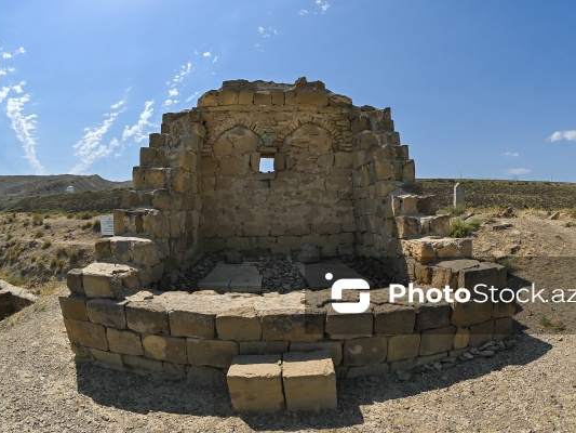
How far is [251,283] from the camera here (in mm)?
6209

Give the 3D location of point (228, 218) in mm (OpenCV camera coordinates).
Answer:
(-1287, 34, 7849)

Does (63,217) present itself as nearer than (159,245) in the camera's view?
No

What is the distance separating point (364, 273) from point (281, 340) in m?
3.45

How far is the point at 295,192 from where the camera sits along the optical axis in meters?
7.88

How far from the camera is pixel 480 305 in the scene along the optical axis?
170 inches

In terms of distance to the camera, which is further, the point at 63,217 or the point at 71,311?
the point at 63,217

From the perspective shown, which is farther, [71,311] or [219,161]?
[219,161]

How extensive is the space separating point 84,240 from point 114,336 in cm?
1741

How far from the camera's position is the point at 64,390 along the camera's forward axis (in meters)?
4.01

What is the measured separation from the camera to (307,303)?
4191 millimetres

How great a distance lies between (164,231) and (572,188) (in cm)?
4393

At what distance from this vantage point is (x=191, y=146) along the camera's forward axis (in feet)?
23.0

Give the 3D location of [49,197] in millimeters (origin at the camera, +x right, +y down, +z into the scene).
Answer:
(-27671, -2198, 41555)

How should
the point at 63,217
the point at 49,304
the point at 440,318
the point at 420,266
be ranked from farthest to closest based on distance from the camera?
1. the point at 63,217
2. the point at 49,304
3. the point at 420,266
4. the point at 440,318

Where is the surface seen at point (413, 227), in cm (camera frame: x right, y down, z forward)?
(191, 17, 562)

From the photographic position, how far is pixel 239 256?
741cm

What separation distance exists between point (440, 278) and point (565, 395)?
164 cm

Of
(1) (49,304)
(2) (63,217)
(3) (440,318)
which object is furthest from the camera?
(2) (63,217)

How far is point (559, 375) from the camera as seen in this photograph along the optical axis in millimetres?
3799

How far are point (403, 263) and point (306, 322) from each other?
8.04 ft

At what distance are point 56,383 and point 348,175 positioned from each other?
6211 millimetres

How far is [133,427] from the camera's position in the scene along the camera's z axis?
134 inches
